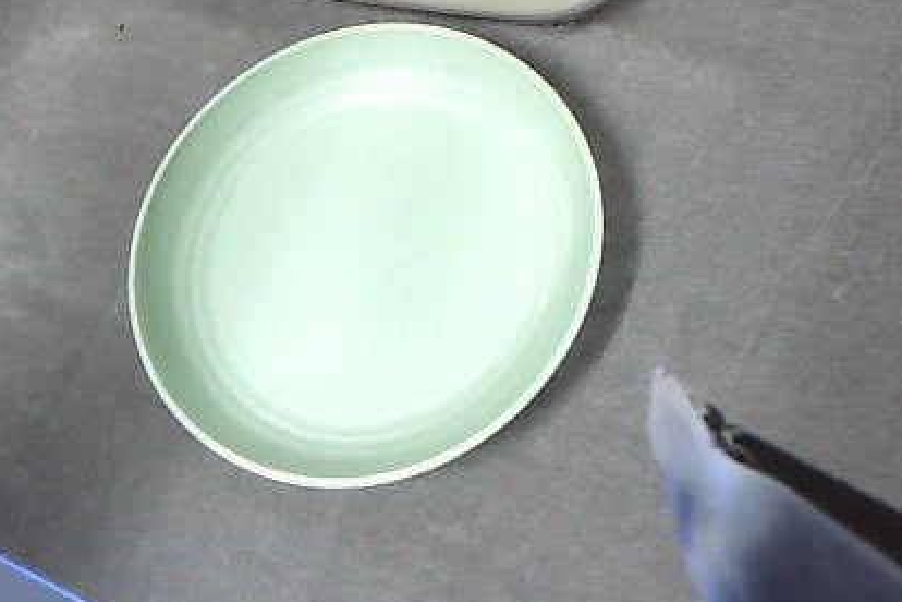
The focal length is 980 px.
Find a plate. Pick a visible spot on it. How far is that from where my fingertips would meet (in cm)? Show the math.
Where the fingertips would meet: pixel (323, 419), depth ≈ 13.4 cm
Plate: pixel (367, 258), depth ≈ 40.8 cm
Ahead = object depth − fingertip depth = 40.8 − 13.4 = 27.4 cm
Right of the fingertips ≈ 1.8 cm
Down from the fingertips ≈ -1.4 cm
Distance = √(ahead² + right² + down²) = √(27.4² + 1.8² + (-1.4)²) = 27.5 cm
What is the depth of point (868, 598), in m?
0.09
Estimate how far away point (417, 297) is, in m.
0.39
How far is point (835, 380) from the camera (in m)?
0.34
